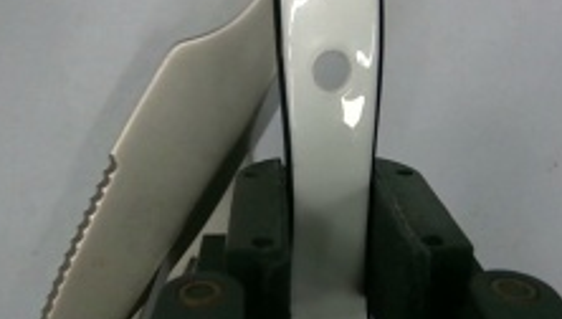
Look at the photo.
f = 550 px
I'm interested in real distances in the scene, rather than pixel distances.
- How far is point 183,6 away from point 39,87? Roughly is fine.
- 4 cm
- Range to point 112,135? Roughly is fine.
- 12 cm
- How far back from the lens is point 337,229? Roughly is fine.
- 9 cm
- Is point 39,87 more than 18 cm from where the picture was taken? Return a boolean.
- false
- What depth does the camera see point 82,74 at? Roughly is fine.
- 12 cm
- I want to know how far point 203,34 is from the camera. Roughly is fine.
- 12 cm
- Is point 183,6 less than 6 cm from the camera? Return a boolean.
- false
- Tell me the distance from the viewpoint to point 388,158. Roughly is fine.
- 13 cm
